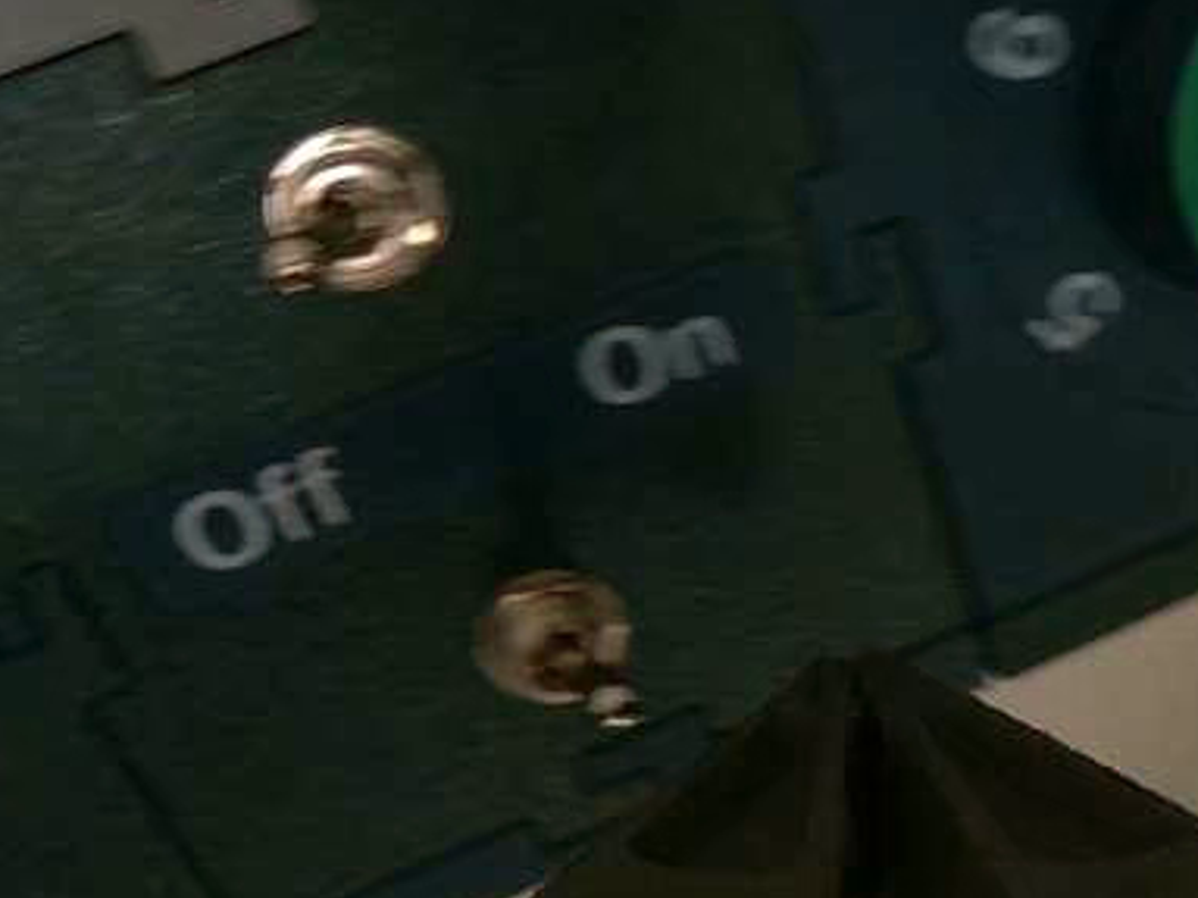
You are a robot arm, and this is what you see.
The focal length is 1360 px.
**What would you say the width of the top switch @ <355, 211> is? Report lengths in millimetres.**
19 mm

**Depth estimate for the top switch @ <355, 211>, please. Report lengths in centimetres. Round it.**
14 cm

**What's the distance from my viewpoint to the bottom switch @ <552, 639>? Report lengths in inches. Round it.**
6 in

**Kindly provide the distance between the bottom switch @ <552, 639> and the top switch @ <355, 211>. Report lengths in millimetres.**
53 mm

